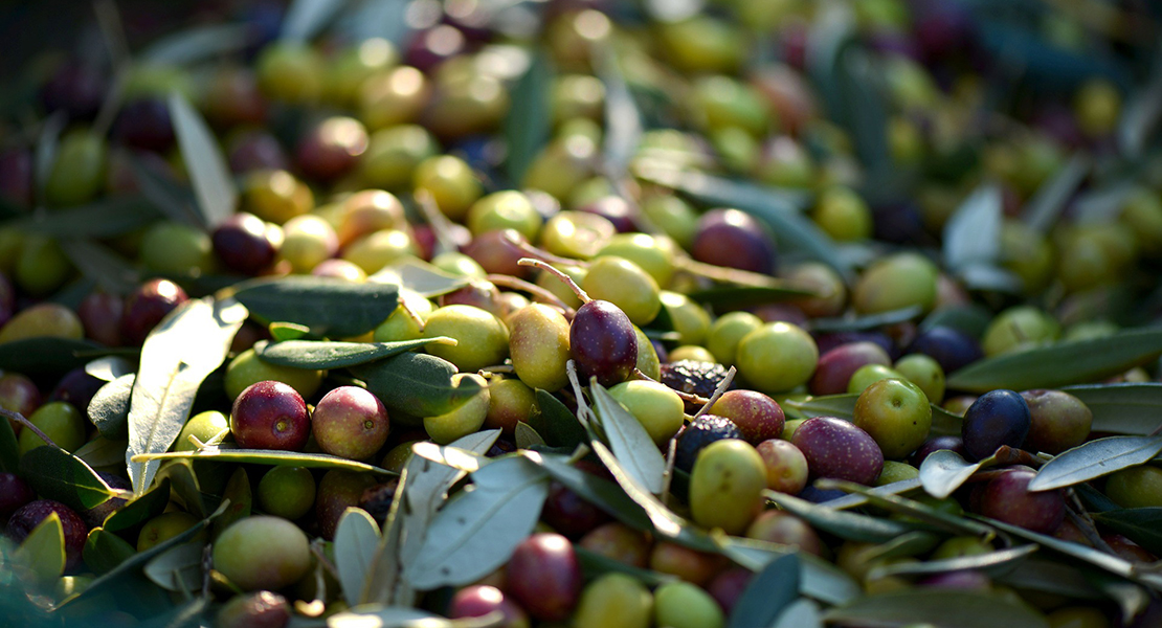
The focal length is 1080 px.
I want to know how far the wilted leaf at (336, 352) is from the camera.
25.7 centimetres
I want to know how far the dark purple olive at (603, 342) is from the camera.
24.5 centimetres
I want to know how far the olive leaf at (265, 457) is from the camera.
23.6 centimetres
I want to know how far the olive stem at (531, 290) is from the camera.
27.5 centimetres
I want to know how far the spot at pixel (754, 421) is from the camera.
25.0 centimetres
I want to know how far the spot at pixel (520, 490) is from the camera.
23.2 centimetres
